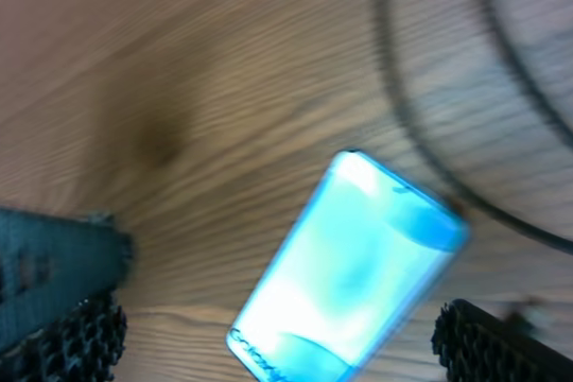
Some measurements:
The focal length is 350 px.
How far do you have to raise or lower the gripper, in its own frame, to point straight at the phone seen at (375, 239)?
2.8cm down
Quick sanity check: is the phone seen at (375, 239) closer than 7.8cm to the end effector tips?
Nope
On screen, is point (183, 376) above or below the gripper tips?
Below
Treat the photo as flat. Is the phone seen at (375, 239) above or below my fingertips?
Above
